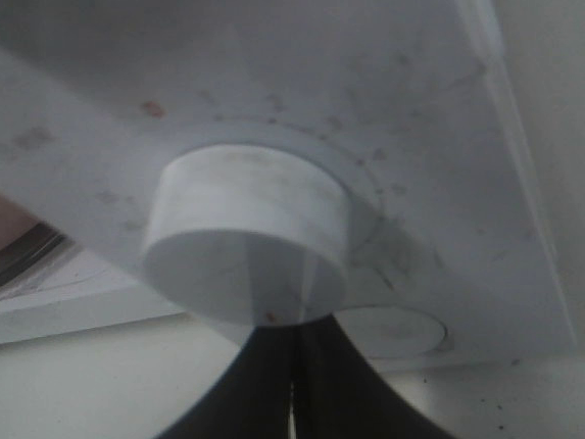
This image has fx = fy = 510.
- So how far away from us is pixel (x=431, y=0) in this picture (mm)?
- Maybe 62 mm.
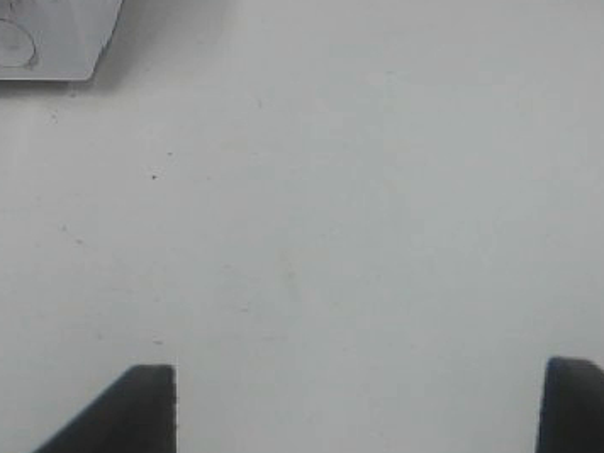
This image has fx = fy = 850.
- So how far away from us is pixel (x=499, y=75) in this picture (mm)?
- Maybe 546 mm.
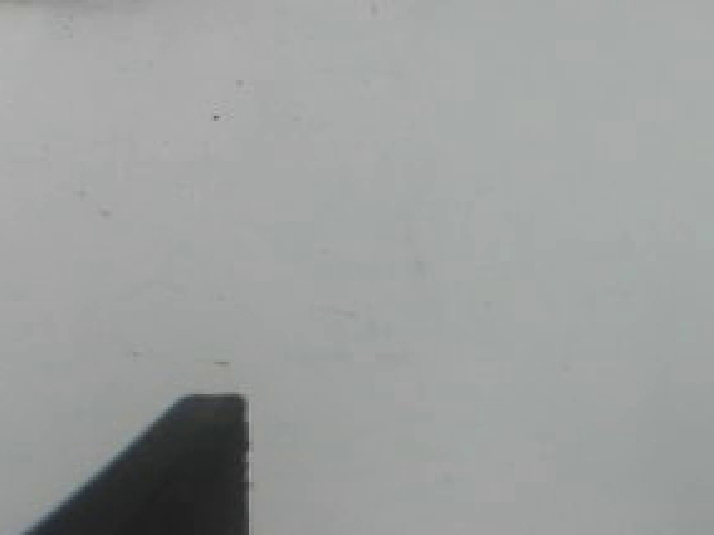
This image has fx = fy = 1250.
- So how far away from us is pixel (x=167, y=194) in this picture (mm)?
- Maybe 477 mm.
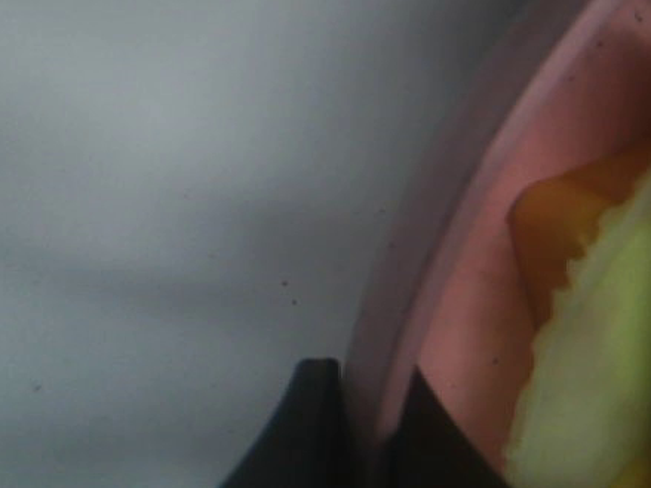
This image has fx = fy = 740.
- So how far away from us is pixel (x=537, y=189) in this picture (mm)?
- Maybe 113 mm.
